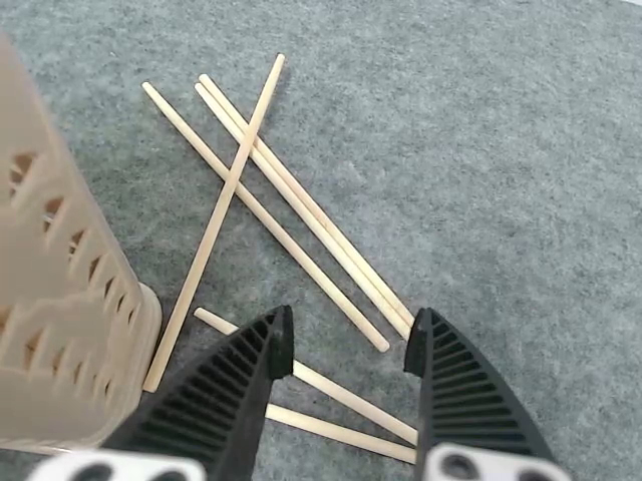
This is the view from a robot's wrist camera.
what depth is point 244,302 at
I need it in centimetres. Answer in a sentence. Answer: In camera coordinates, point 244,302 has a depth of 22 centimetres.
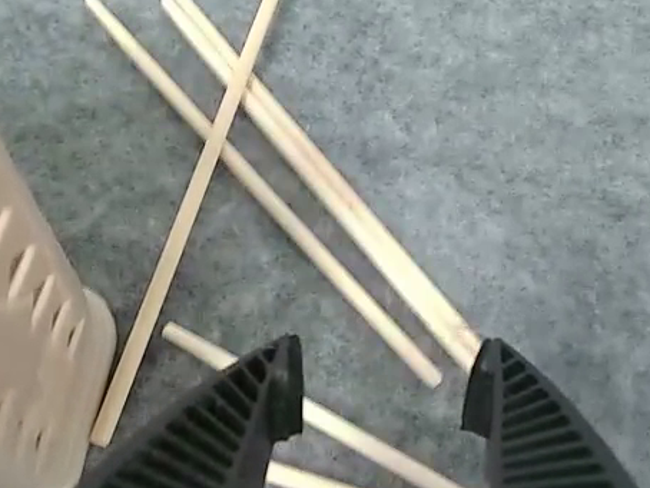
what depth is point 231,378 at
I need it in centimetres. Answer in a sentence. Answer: In camera coordinates, point 231,378 has a depth of 12 centimetres.
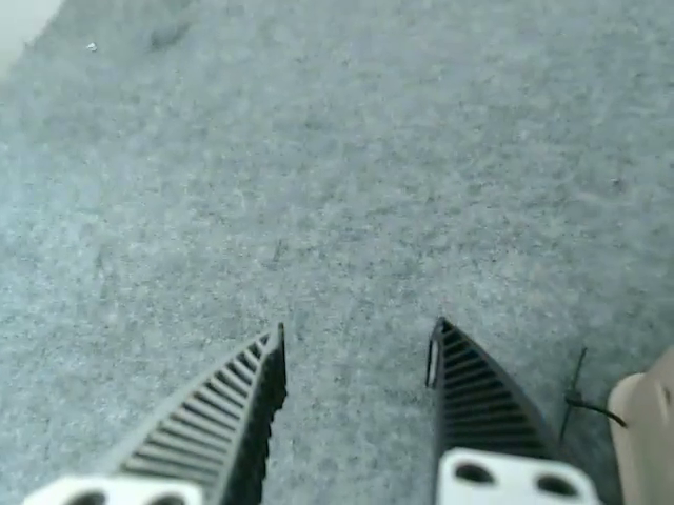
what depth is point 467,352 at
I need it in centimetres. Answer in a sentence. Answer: In camera coordinates, point 467,352 has a depth of 11 centimetres.
